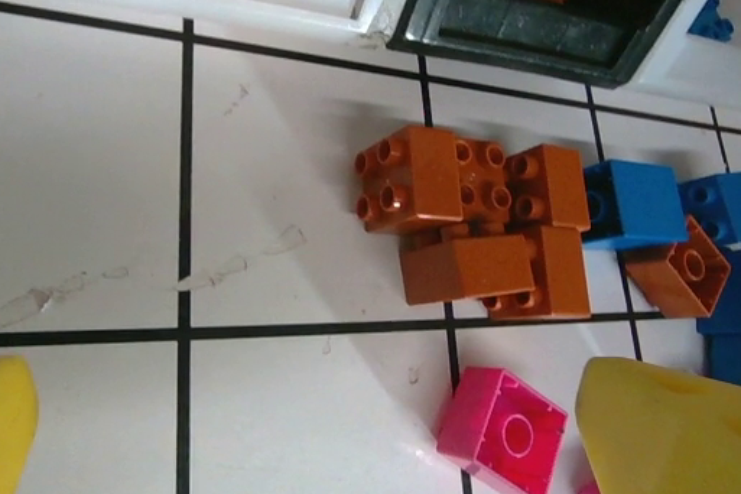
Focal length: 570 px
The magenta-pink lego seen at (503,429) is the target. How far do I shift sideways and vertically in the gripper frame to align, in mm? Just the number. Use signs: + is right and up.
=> 65, -83
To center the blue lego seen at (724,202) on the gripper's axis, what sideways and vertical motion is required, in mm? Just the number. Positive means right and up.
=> 187, -49
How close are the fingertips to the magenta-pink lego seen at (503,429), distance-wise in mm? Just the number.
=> 121
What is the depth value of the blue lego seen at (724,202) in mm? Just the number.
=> 250
